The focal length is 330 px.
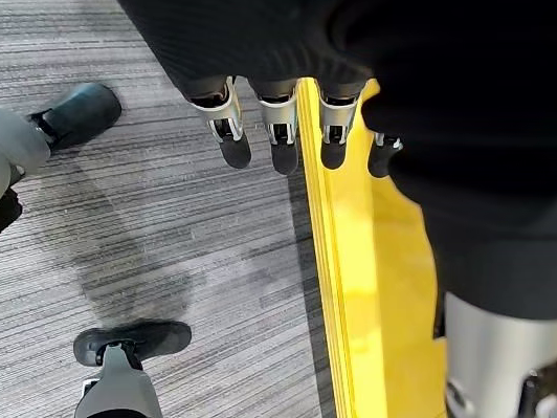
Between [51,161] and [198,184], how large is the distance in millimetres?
221

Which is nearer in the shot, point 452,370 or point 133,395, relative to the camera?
point 452,370

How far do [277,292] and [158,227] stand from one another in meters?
0.281

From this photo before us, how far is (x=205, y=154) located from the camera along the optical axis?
0.632 metres

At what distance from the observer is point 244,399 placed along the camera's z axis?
70.1 centimetres

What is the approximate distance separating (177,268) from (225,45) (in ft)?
1.959

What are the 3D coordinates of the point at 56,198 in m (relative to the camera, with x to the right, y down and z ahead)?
(-0.351, -0.015, 0.555)

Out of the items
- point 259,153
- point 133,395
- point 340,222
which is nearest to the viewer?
point 133,395

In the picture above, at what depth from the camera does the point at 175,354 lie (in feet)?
2.080

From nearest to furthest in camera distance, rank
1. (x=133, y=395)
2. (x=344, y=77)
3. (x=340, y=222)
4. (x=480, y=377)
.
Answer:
(x=480, y=377)
(x=344, y=77)
(x=133, y=395)
(x=340, y=222)

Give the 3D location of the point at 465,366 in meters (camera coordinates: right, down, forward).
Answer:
(0.038, 0.032, 0.062)

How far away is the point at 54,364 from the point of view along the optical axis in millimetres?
569

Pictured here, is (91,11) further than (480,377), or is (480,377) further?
(91,11)

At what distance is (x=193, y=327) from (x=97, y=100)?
0.425m

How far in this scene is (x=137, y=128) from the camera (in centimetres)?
59.0

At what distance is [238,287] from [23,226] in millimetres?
363

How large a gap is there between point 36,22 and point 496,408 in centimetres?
69.9

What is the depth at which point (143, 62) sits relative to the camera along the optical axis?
0.589 metres

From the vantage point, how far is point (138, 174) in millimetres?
594

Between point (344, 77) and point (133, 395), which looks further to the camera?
point (133, 395)

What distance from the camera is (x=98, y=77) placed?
569 mm

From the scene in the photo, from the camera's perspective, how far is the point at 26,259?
0.547 m

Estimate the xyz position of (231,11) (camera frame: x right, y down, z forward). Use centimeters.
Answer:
(-0.8, -3.6, 6.5)
